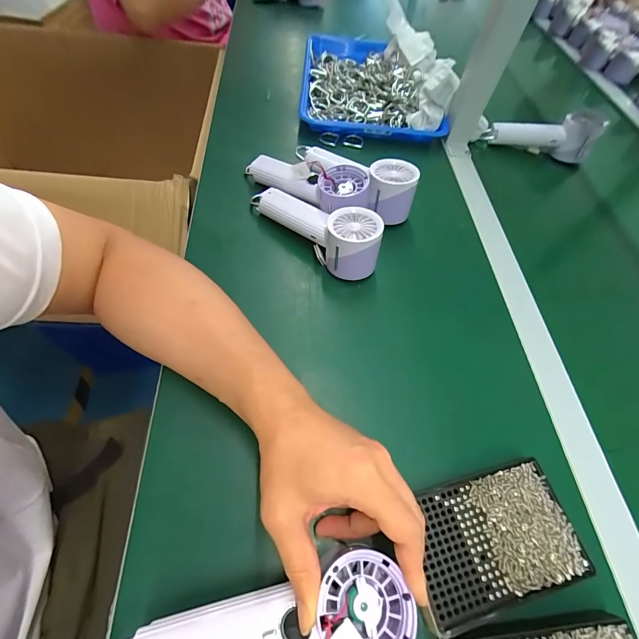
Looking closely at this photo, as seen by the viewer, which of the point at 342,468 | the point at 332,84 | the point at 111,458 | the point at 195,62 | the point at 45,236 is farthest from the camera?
the point at 195,62

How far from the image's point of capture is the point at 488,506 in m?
0.275

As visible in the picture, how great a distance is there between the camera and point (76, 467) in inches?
15.44

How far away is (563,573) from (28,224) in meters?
0.486

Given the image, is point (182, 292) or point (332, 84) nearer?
point (182, 292)

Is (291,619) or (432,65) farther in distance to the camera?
(432,65)

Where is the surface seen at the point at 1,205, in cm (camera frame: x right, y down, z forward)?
(-23.0, -8.2, 23.6)

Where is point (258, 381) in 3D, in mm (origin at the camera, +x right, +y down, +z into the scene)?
(-48, 49, 258)

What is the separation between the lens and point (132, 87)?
821 mm

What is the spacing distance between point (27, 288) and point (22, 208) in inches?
2.45

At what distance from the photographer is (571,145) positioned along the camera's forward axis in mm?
554

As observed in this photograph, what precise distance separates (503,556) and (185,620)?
0.777 ft

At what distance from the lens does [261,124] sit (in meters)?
0.867

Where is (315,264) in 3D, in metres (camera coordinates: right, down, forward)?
(-0.005, -0.069, 0.410)

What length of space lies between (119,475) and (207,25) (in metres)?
0.953

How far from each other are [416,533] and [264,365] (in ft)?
0.518

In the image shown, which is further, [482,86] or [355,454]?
[482,86]

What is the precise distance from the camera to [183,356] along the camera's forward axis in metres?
0.279

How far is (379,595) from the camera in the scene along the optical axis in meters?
0.215

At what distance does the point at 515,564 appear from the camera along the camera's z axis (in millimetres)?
255

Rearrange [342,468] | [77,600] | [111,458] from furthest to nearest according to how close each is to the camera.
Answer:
[111,458], [77,600], [342,468]

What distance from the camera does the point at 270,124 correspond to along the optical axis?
81.4 centimetres

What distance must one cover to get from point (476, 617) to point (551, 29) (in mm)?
1242
